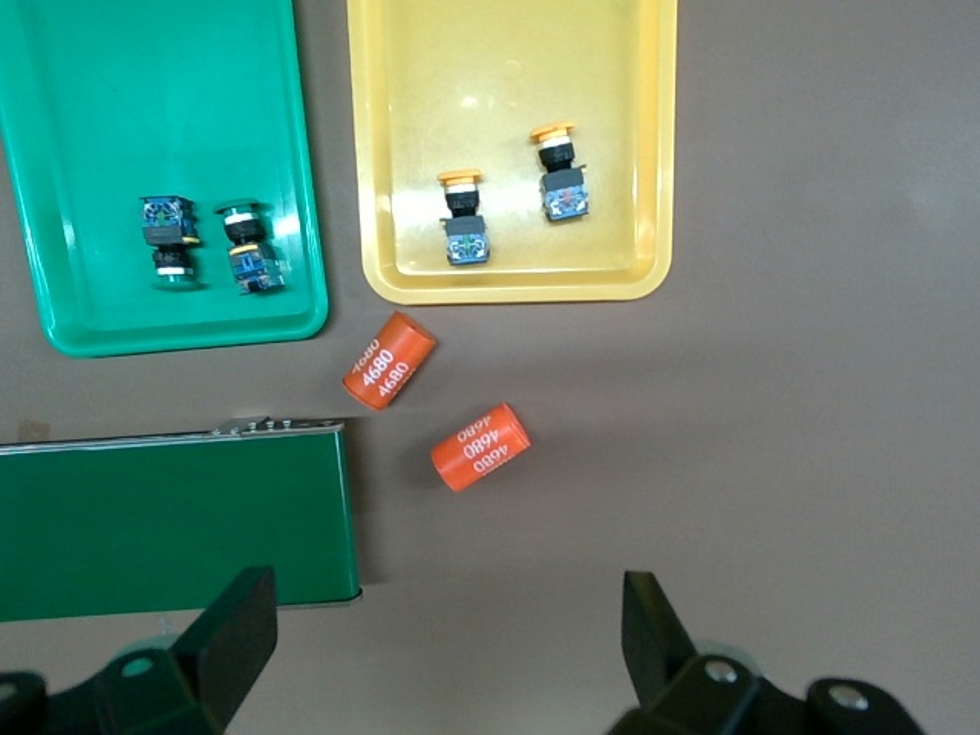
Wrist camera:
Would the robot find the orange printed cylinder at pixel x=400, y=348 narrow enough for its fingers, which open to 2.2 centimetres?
no
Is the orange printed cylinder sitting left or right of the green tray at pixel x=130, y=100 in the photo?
right
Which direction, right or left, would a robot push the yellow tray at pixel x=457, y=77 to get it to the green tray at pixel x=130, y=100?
left
